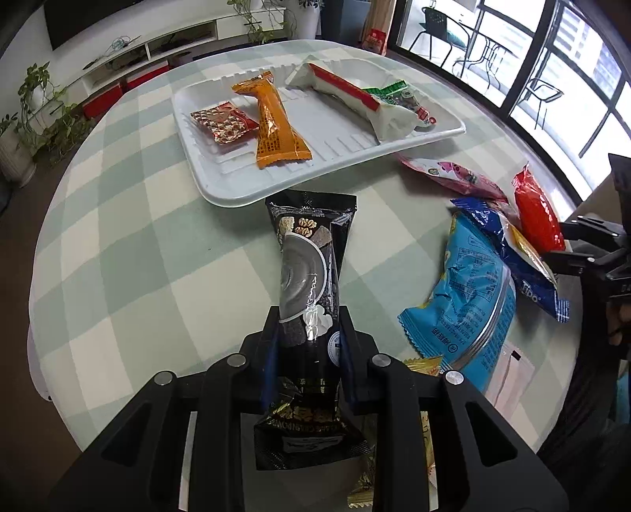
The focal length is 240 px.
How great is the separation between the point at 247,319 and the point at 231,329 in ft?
0.04

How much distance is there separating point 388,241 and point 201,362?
15.3 centimetres

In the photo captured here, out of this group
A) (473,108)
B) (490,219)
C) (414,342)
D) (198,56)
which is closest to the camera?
(414,342)

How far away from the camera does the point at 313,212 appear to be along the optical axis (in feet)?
0.44

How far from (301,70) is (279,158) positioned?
16.8cm

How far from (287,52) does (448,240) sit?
1.453 ft

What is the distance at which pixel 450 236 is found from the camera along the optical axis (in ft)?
0.55

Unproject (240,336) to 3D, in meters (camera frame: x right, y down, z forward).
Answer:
(-0.041, 0.051, 0.137)

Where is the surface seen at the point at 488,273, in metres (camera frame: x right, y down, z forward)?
(0.126, 0.015, 0.136)

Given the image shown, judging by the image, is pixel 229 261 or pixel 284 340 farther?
pixel 229 261

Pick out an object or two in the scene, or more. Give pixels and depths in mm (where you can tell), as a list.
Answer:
- light blue packet (469, 287): 138 mm
- orange packet (276, 125): 197 mm
- white tray (221, 188)
- long black snack packet (312, 243): 122 mm
- small red patterned packet (223, 125): 207 mm

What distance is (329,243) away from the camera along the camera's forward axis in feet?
0.40

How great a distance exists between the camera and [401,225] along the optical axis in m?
0.18

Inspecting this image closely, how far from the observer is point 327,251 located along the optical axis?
11.8 centimetres

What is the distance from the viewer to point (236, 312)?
0.472 feet

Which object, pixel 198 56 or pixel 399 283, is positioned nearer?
pixel 399 283

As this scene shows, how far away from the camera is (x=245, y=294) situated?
0.15 metres

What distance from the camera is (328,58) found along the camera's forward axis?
346 mm
